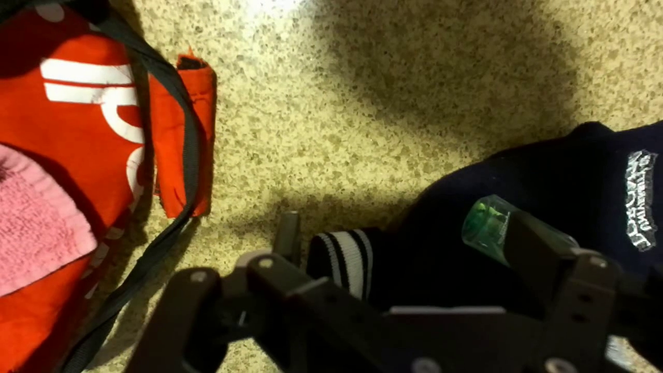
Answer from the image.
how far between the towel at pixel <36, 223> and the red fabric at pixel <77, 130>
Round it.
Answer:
Around 0.05 meters.
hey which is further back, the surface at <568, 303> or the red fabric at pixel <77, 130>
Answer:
The red fabric at pixel <77, 130>.
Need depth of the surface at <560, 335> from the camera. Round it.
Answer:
Around 0.08 meters.
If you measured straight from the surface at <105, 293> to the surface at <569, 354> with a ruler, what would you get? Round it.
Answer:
Around 0.32 meters.
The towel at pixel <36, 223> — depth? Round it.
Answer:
Around 0.20 meters.
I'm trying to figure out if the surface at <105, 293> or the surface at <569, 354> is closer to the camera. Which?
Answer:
The surface at <569, 354>.
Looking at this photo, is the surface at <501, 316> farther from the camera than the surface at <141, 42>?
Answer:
No.
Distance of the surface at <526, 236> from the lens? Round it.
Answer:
Around 0.14 meters.
